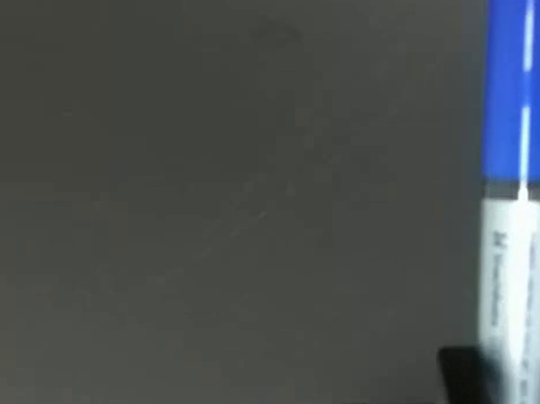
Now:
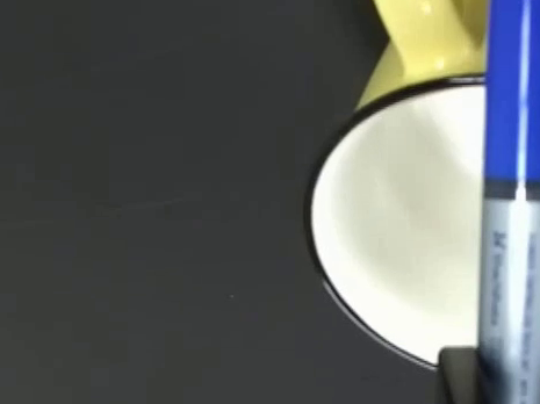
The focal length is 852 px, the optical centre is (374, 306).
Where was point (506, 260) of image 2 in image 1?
moved
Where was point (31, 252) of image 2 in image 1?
out of view
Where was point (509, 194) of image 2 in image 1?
moved
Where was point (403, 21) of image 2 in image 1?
out of view
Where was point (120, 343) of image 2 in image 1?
out of view
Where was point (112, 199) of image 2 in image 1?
out of view
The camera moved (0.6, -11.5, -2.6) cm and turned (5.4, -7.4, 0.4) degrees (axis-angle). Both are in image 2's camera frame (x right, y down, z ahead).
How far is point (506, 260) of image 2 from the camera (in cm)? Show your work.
In image 1: it moved, so can't triangulate
Depth by eye: about 15.4 cm
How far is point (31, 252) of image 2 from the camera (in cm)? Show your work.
In image 1: out of view, so can't triangulate
Depth by eye: about 37.8 cm
